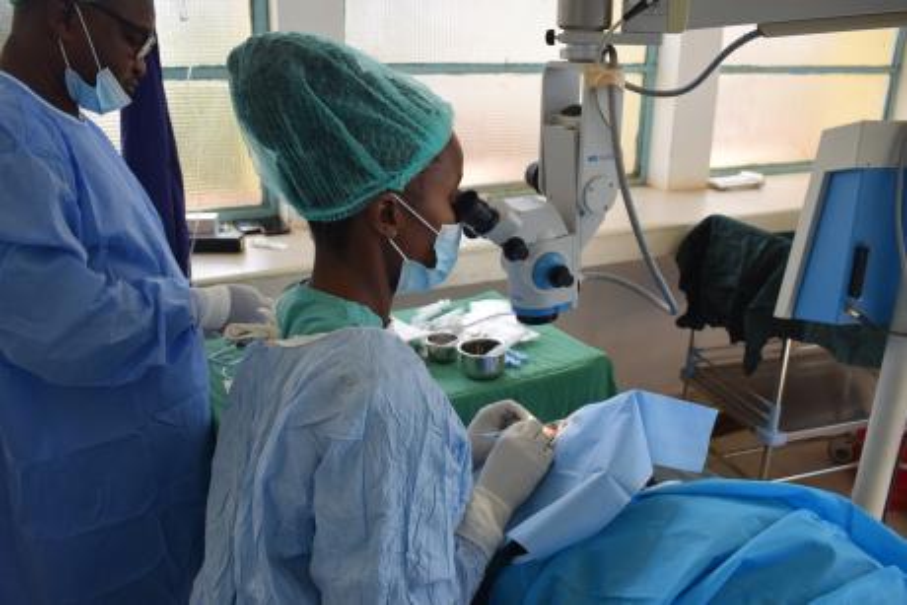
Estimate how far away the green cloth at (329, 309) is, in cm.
85.6
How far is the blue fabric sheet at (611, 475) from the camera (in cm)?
91.6
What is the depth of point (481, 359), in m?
1.664
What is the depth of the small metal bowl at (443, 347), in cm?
176.9
